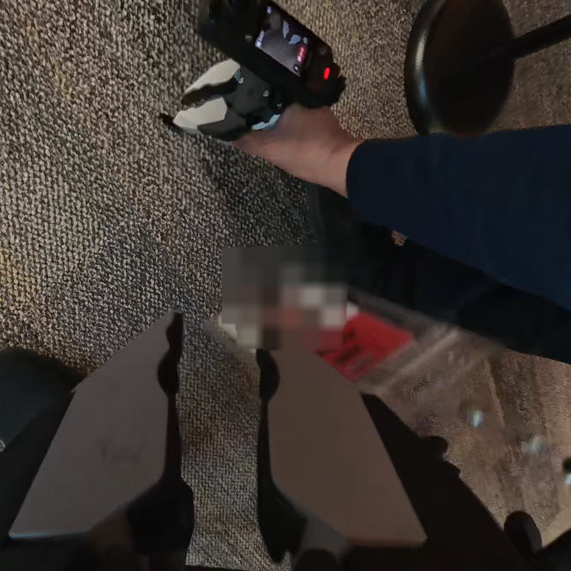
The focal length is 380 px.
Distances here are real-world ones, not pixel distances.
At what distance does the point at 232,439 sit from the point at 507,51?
73.2 centimetres

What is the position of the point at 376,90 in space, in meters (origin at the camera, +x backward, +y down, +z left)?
(-0.696, -0.289, -0.128)

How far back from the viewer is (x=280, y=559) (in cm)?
59.6

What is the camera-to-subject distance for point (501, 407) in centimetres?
105.6

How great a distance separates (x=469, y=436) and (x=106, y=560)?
3.637 feet

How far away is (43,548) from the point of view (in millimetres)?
49

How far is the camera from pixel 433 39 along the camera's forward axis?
0.715 meters

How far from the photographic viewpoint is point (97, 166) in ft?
1.495

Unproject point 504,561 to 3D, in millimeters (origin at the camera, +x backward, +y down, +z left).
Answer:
(-60, 44, -34)

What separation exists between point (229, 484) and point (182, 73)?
0.602m

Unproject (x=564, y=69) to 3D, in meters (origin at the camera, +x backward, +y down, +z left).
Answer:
(-0.970, -0.408, -0.537)

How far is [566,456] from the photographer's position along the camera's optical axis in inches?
52.17

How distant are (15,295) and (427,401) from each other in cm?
80.6

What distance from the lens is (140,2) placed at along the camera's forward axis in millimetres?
478

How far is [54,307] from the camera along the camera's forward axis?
1.410ft

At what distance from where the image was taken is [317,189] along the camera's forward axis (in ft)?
2.123
